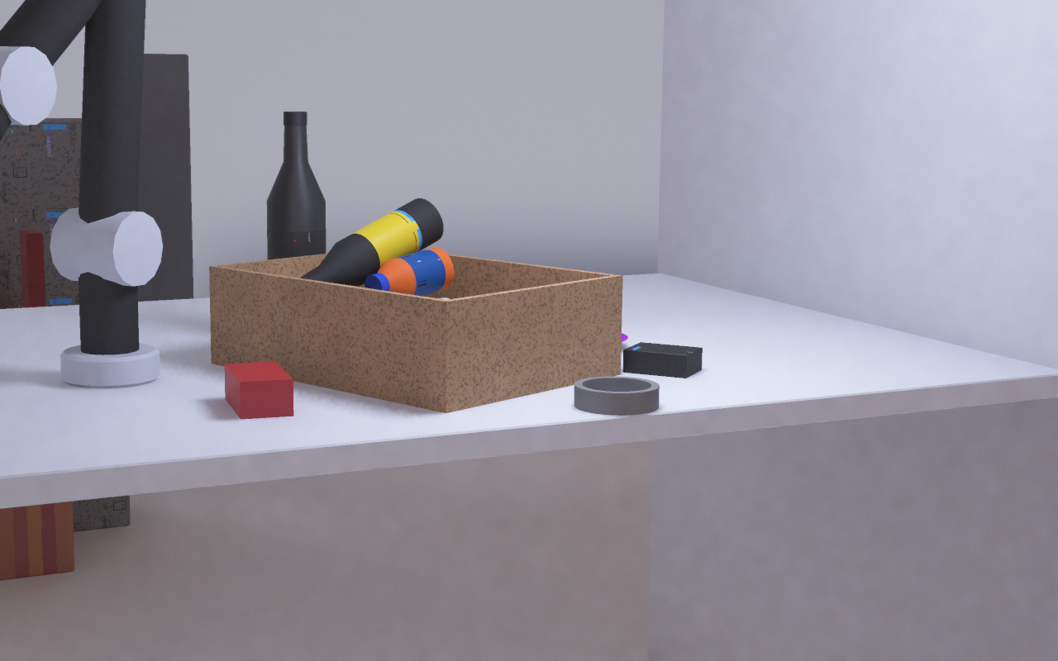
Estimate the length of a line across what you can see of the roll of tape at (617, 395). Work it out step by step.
Real size ≈ 8.9 cm
Endpoints: (575, 393), (658, 398)
Apparent size = sqrt((658 - 575)^2 + (398 - 393)^2) = 83 px
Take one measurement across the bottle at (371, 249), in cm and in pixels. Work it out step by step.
Real size ≈ 5.1 cm
Endpoints: (360, 229), (381, 265)
Apparent size = sqrt((381 - 360)^2 + (265 - 229)^2) = 42 px
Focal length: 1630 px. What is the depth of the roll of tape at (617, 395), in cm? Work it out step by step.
Depth = focal length * real size / apparent size = 1630 * 8.9 / 83 = 174.8 cm
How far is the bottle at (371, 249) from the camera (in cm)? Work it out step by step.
Depth = focal length * real size / apparent size = 1630 * 5.1 / 42 = 197.9 cm
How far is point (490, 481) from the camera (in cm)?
424.5
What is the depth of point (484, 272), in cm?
207.5
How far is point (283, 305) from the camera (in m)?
1.894
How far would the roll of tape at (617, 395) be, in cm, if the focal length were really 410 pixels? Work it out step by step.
Depth = focal length * real size / apparent size = 410 * 8.9 / 83 = 44.0 cm
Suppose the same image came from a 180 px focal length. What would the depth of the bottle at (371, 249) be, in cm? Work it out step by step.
Depth = focal length * real size / apparent size = 180 * 5.1 / 42 = 21.9 cm
